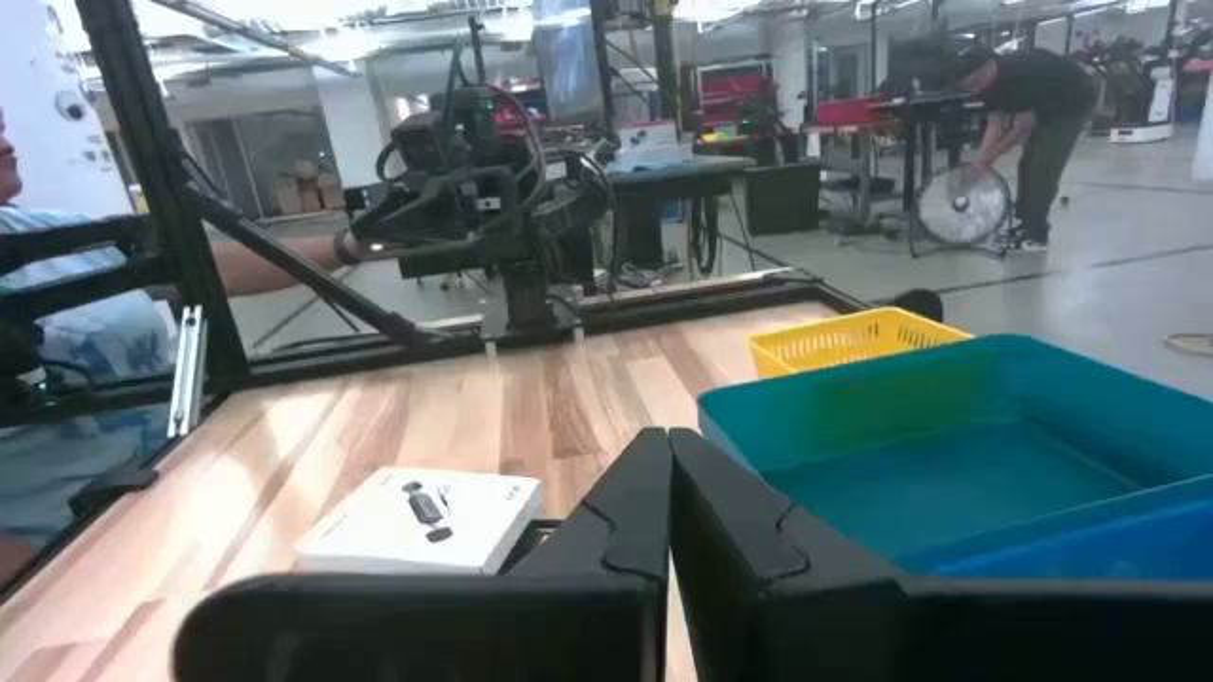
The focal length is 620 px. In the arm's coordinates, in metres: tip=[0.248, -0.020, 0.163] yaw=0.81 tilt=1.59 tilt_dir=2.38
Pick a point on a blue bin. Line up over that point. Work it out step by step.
Blue bin: pixel (950, 442)
Spot straight below the gripper: below the picture
Offset right in the picture: about 0.223 m
Offset up in the picture: about 0.299 m
Picture right, in the arm's axes = (cos(yaw), sin(yaw)) = (cos(0.81), sin(0.81)) = (0.689, 0.724)
Picture up, in the arm's axes = (-sin(yaw), cos(yaw)) = (-0.724, 0.689)
Move = offset right * picture right + offset up * picture up = 0.223 * (0.689, 0.724) + 0.299 * (-0.724, 0.689) = (-0.063, 0.367) m
Goal = tip + move = (0.248, -0.020) + (-0.063, 0.367) = (0.185, 0.347) m
Length of the move = sqrt((-0.063)^2 + 0.367^2) = 0.372 m
Lined up before the move (within 0.02 m)? 0.372 >= 0.02, so no
